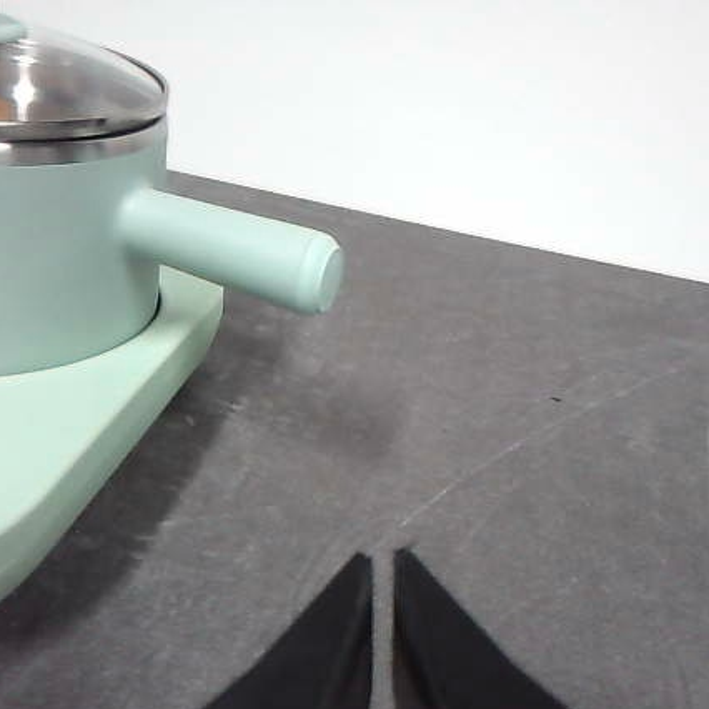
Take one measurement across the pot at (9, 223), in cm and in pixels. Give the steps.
True size ≈ 12.5 cm
Opposite edges: (86, 45), (89, 357)
Apparent size = √((89 - 86)² + (357 - 45)²) = 312 px
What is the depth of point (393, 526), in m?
0.332
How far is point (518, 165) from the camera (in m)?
0.680
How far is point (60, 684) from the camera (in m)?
0.239
